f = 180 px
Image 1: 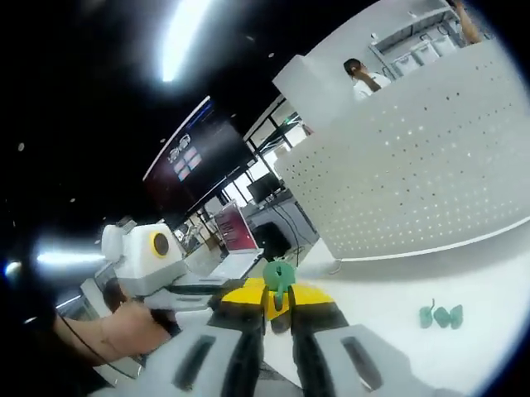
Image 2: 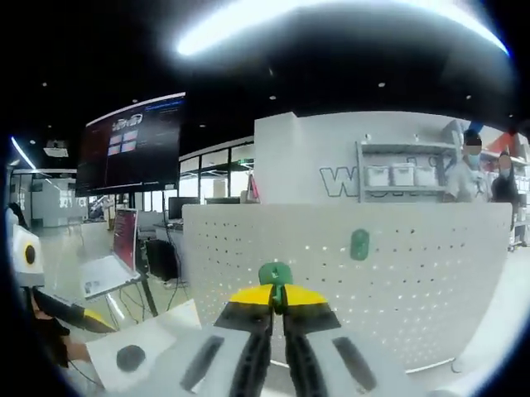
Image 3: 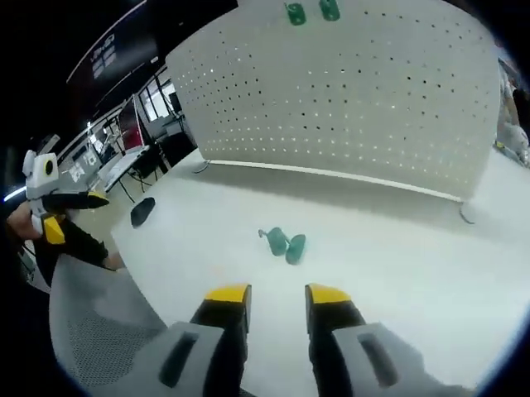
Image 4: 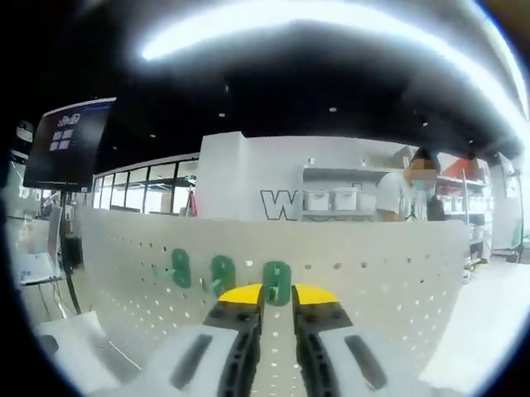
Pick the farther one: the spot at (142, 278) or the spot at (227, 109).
The spot at (227, 109).
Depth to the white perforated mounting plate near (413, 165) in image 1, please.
Roughly 24.2 cm.
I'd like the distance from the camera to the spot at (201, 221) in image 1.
Roughly 431.5 cm.
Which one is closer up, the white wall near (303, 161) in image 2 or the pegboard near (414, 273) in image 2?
The pegboard.
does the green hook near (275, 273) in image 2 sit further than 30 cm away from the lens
No.
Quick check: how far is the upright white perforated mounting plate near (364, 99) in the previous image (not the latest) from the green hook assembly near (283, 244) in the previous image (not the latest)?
Roughly 24.8 cm.
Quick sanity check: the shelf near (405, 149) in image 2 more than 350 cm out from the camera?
No.
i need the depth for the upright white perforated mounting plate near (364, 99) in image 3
Roughly 20.7 cm.
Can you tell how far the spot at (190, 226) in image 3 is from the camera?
Roughly 31.5 cm.
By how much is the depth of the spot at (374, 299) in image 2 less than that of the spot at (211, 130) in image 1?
40.7 cm.
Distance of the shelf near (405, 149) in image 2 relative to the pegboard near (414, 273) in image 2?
Roughly 241.2 cm.
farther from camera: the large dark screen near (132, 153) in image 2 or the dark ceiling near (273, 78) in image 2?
The dark ceiling.
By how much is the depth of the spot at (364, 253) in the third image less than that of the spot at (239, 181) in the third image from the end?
380.2 cm.
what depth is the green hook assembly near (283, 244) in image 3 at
Roughly 23.5 cm.
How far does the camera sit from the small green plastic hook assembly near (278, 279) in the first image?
Roughly 12.8 cm.
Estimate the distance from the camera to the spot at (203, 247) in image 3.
Roughly 27.1 cm.
